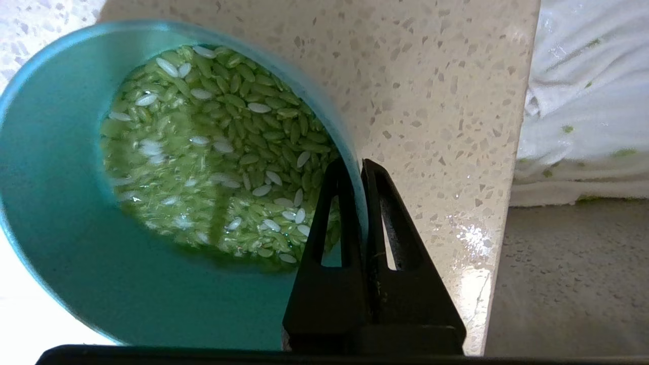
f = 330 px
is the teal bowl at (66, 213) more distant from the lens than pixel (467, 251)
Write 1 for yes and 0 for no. 0
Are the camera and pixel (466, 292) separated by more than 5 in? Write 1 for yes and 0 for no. 1
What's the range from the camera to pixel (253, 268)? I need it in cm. 16.3 cm
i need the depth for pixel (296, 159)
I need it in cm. 14.1 cm
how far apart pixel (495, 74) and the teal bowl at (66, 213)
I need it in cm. 18.5 cm
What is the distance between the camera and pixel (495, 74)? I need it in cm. 13.6 cm
